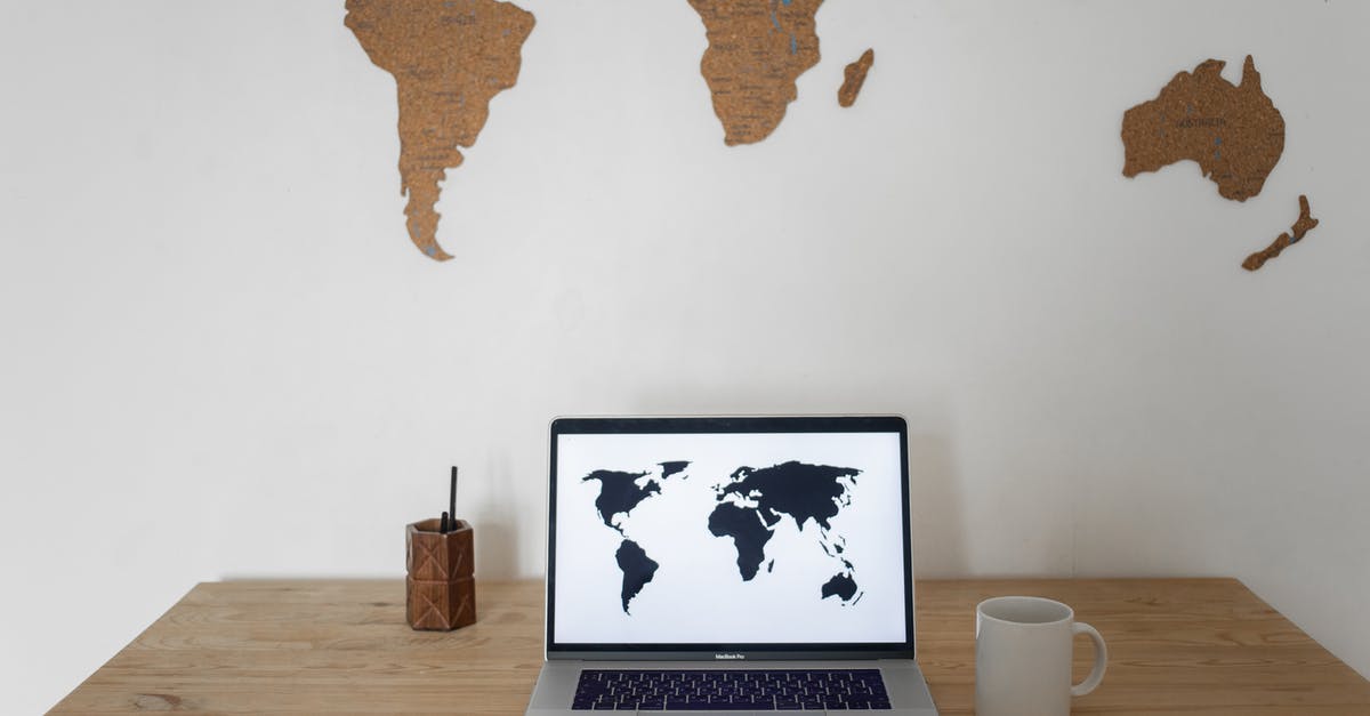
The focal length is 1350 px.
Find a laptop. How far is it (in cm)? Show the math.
Position in the image: (727, 568)
Opposite edges: (547, 564), (912, 577)
Span in pixels = sqrt((912 - 547)**2 + (577 - 564)**2) = 365 px
Real span ~ 35.1 cm
Distance from the camera = focal length * real span / span in pixels = 1350 * 35.1 / 365 = 129.8 cm
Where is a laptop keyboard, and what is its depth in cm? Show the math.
Position in the image: (731, 689)
Opposite edges: (577, 691), (884, 689)
Span in pixels = sqrt((884 - 577)**2 + (691 - 689)**2) = 307 px
Real span ~ 27.7 cm
Distance from the camera = focal length * real span / span in pixels = 1350 * 27.7 / 307 = 121.8 cm
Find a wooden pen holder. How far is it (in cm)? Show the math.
Position in the image: (438, 577)
Opposite edges: (437, 520), (440, 629)
Span in pixels = sqrt((440 - 437)**2 + (629 - 520)**2) = 109 px
Real span ~ 11.0 cm
Distance from the camera = focal length * real span / span in pixels = 1350 * 11.0 / 109 = 136.2 cm
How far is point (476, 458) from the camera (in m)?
1.493
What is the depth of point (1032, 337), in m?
1.472
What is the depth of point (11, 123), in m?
1.470
